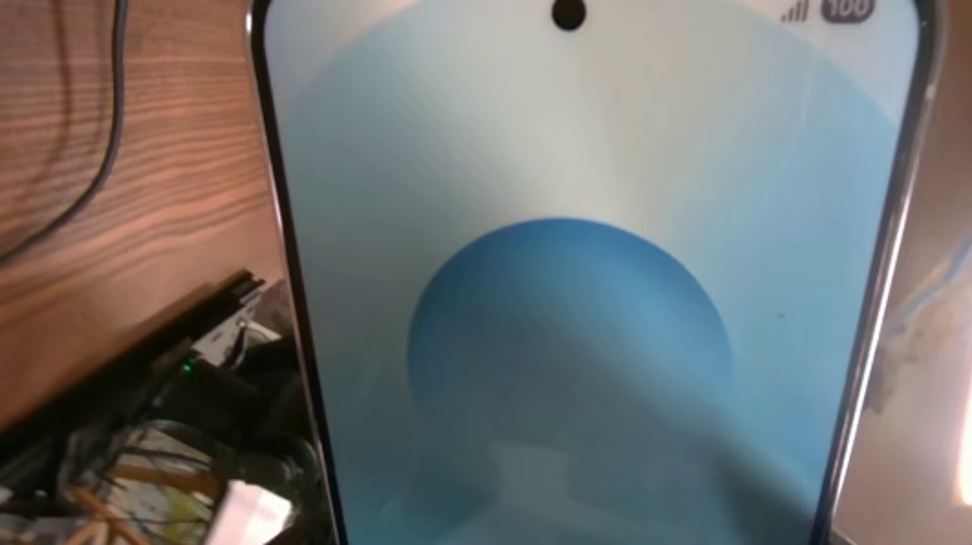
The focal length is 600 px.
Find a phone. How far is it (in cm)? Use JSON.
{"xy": [594, 176], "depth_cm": 6.1}
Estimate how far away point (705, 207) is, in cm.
6.1
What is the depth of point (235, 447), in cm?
43.5
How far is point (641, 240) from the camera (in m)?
0.063
